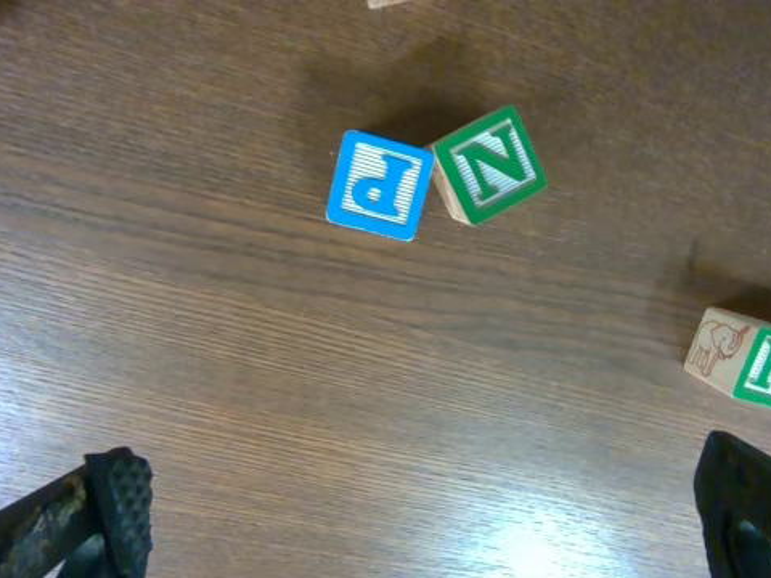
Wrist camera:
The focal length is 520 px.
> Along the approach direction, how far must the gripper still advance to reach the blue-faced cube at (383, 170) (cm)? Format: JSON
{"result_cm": 9.8}
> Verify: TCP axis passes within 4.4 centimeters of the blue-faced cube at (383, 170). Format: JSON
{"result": true}
